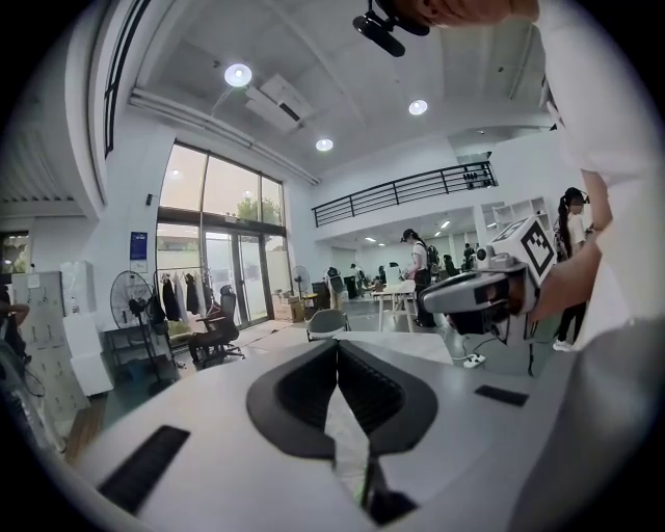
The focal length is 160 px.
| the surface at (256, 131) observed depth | 333 cm |
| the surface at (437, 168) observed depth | 387 cm |
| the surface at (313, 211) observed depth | 582 cm |
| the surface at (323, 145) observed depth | 422 cm |
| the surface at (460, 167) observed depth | 349 cm |
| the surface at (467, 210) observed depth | 378 cm |
